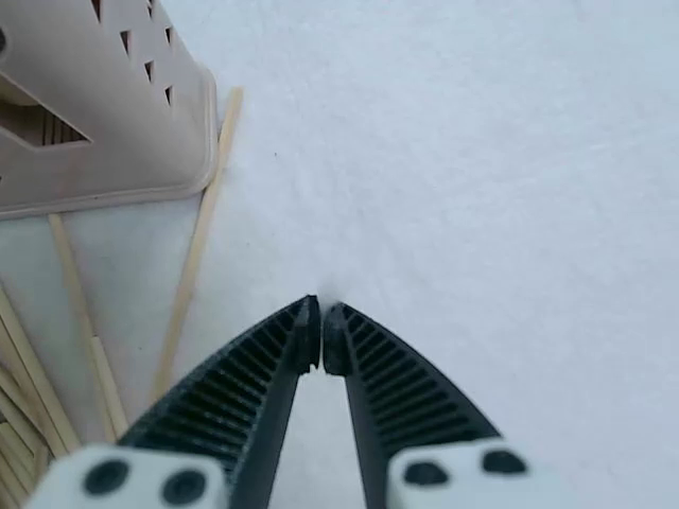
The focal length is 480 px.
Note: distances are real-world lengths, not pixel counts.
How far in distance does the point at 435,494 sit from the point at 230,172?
195 mm

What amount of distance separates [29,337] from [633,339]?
278 millimetres

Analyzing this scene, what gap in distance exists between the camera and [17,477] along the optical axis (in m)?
0.21

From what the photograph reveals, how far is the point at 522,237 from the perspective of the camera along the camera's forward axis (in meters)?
0.22

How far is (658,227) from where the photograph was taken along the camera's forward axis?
0.715ft

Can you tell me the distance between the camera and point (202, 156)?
219mm

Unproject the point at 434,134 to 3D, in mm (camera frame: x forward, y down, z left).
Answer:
(232, -59, -41)

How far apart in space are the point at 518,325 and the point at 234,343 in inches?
5.67

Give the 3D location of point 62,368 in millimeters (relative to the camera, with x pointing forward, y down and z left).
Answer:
(225, 53, 134)

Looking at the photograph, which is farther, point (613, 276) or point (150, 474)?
point (613, 276)

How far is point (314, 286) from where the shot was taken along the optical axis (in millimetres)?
224

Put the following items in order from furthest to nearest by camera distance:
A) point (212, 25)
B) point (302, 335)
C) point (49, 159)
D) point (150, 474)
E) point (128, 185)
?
point (212, 25) → point (128, 185) → point (49, 159) → point (302, 335) → point (150, 474)

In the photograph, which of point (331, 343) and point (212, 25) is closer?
point (331, 343)

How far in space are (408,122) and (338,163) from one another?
0.131ft

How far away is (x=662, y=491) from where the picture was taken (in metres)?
0.20

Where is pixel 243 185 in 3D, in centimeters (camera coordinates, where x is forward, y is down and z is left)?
(23.4, -3.4, 5.2)

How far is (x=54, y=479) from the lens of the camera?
2.74 inches

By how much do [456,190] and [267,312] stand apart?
0.348ft

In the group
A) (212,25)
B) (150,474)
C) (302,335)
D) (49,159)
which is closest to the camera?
(150,474)

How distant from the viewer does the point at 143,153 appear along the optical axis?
0.19m

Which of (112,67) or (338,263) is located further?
(338,263)

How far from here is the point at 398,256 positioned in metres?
0.22

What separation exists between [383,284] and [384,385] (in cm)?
12.2
